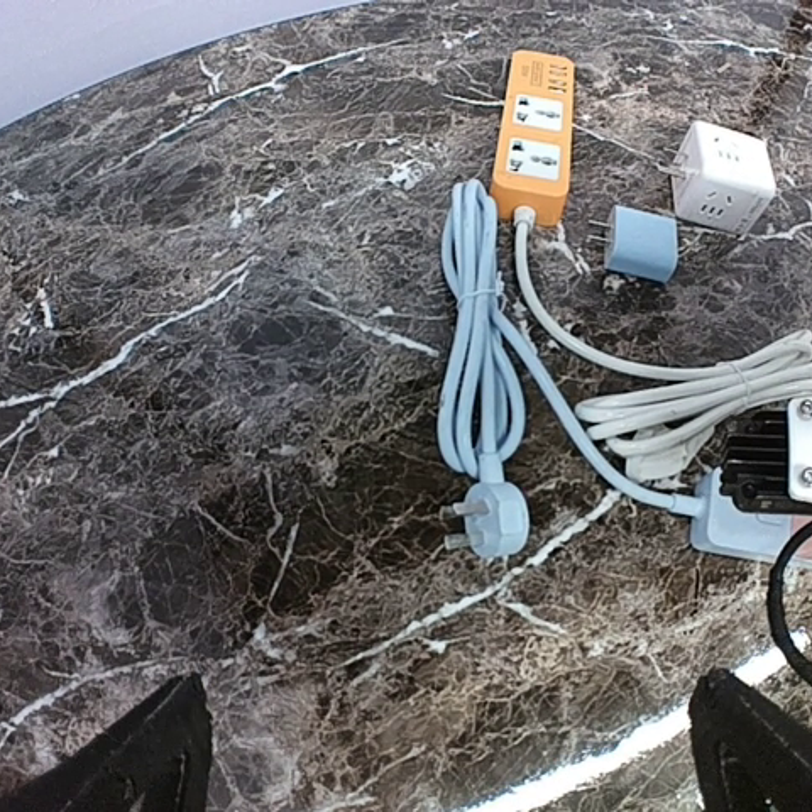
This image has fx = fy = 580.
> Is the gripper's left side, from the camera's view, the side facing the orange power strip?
no
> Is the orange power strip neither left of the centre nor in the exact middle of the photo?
yes
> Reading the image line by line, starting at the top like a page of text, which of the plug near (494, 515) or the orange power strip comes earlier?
the orange power strip
